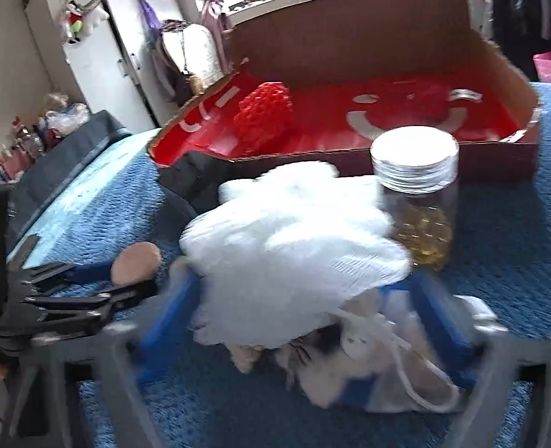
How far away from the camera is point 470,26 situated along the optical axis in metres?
0.247

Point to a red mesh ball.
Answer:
[263,114]

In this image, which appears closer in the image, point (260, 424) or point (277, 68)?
point (260, 424)

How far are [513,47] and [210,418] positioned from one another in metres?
1.185

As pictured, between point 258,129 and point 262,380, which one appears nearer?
point 262,380

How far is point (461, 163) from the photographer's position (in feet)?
0.551

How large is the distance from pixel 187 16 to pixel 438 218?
8.068ft

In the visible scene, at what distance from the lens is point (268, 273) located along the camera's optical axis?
100 millimetres

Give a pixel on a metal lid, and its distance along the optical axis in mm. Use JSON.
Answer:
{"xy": [416, 160], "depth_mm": 115}

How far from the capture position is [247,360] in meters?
0.139

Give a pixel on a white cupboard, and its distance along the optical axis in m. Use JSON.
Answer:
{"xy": [112, 44], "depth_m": 1.369}

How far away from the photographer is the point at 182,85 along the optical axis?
5.556ft

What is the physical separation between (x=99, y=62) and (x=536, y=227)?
1.998 m

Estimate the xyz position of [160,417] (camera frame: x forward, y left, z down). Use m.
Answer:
(0.141, 0.073, 0.120)

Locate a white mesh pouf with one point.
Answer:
(292, 247)

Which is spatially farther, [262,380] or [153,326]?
[262,380]

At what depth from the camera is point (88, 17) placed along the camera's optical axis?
110.5 centimetres

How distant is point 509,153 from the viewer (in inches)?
5.70

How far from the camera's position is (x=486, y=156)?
155 millimetres

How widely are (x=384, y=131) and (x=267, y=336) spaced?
237mm

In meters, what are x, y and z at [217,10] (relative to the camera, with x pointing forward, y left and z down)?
(1.752, 0.490, -1.593)
